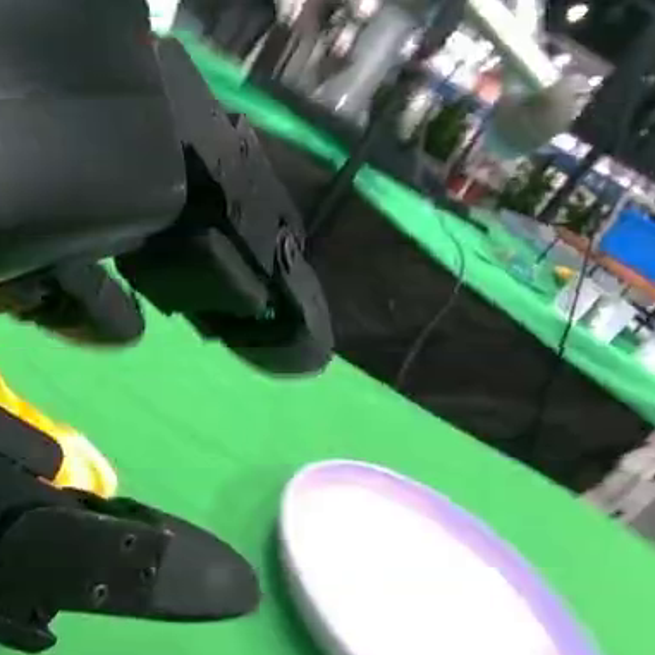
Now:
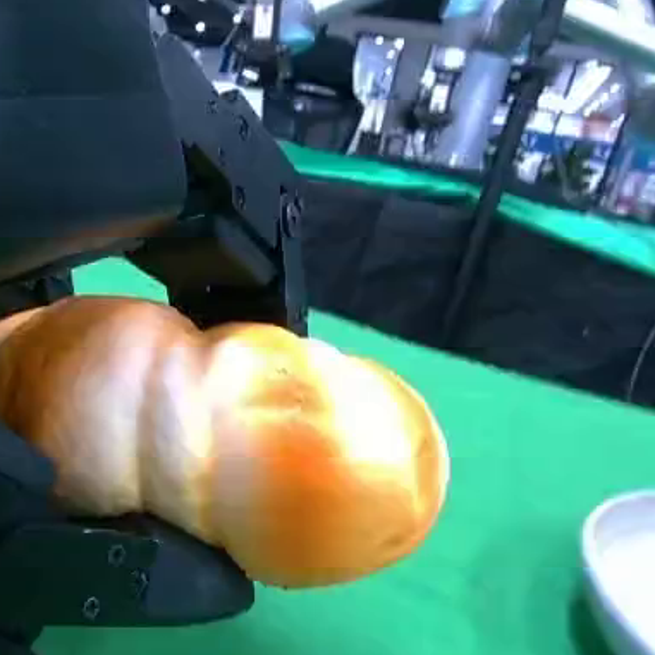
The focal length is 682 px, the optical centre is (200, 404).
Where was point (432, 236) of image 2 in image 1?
[295, 186]
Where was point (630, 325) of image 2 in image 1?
[422, 308]
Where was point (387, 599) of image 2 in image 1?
[162, 501]
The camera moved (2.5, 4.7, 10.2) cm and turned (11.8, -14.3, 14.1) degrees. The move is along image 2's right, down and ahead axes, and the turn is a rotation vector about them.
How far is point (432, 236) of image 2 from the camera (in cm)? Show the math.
Match in image 1: (295, 186)
Lens distortion: small
Corrected for the turn = (295, 186) rotated by (-11.8, 14.3, -14.1) degrees = (427, 287)
Shift in y = 287 − 236 = 51 px
Pixels from centre = 287 − 404 = -117 px
Depth = (focal length × move down − pixels from centre × move ahead) / shift = (682 × 4.7 − (-117) × 10.2) / 51 = (3205.4 − (-1193.4)) / 51 = 4398.8 / 51 = 86.3 cm
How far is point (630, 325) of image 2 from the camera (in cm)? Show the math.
Match in image 1: (422, 308)
Lens distortion: too large to triangulate
Estimated depth ≈ 88.2 cm
